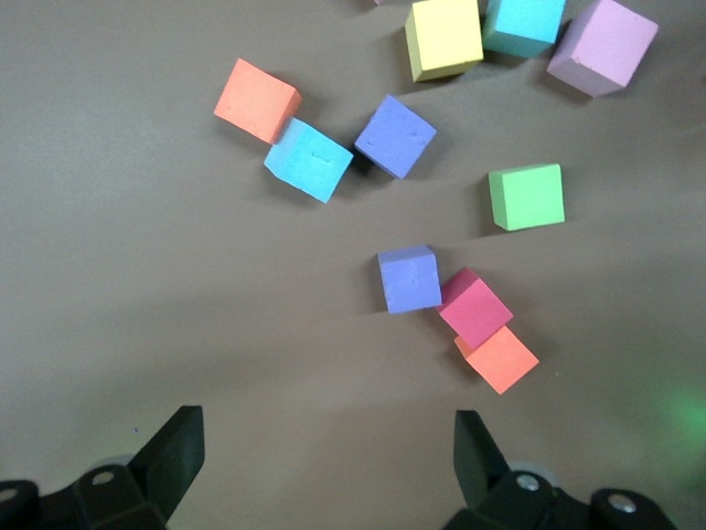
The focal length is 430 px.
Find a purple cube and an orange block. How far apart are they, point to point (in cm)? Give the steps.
Purple cube: pixel (395, 137), depth ≈ 42.6 cm
Orange block: pixel (256, 102), depth ≈ 42.0 cm
Difference across the image ≈ 14.1 cm
Depth difference = 42.6 − 42.0 = 0.6 cm
Distance = √(difference across the image² + depth difference²) = √(14.1² + 0.6²) = 14.1 cm
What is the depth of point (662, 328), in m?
0.534
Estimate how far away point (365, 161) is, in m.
0.490
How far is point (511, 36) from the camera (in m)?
0.412
